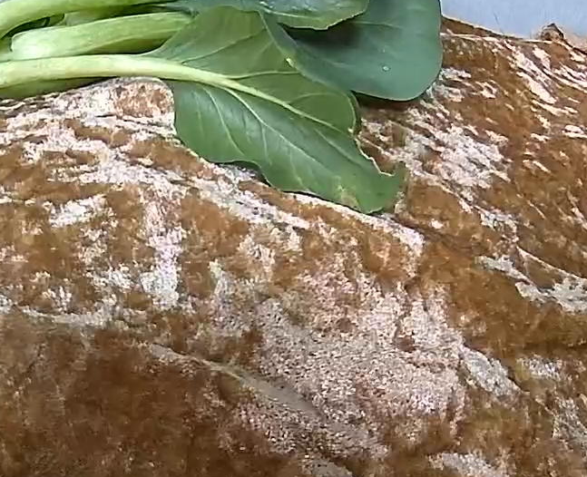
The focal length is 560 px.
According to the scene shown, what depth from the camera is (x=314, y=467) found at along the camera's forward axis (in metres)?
0.105

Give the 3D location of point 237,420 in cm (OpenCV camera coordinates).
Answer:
(-1.1, 3.6, 10.7)

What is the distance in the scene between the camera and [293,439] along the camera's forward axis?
0.108 meters

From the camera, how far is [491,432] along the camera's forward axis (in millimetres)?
119

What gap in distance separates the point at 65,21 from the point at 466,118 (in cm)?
15.7

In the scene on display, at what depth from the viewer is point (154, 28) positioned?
193mm

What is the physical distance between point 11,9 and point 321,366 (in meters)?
0.167

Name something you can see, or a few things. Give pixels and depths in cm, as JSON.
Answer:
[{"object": "bok choy", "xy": [197, 31], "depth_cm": 16.7}]

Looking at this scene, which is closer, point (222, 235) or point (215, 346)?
point (215, 346)

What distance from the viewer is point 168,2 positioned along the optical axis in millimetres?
198

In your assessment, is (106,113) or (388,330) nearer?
(388,330)

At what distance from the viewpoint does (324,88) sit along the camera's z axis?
0.155 meters

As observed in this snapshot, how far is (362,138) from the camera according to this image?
7.28 inches

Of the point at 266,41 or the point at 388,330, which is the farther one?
the point at 266,41

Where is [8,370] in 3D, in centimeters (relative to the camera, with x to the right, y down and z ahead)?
(-5.8, 2.6, 10.2)

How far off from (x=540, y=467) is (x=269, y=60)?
128 mm

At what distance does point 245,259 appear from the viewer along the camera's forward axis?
13.6 cm

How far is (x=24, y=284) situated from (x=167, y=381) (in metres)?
0.042
